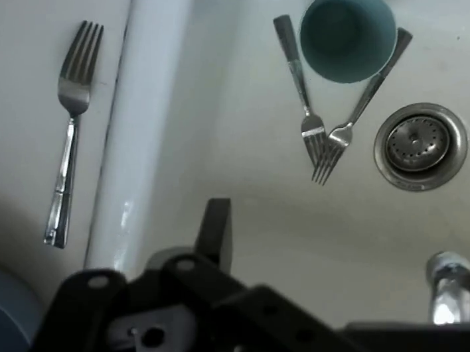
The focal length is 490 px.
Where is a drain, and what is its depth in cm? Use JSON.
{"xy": [419, 147], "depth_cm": 61.6}
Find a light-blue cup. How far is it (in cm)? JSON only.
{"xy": [348, 32], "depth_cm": 53.5}
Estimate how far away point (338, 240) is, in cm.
62.5
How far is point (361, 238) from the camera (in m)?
0.631
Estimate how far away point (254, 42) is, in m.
0.554
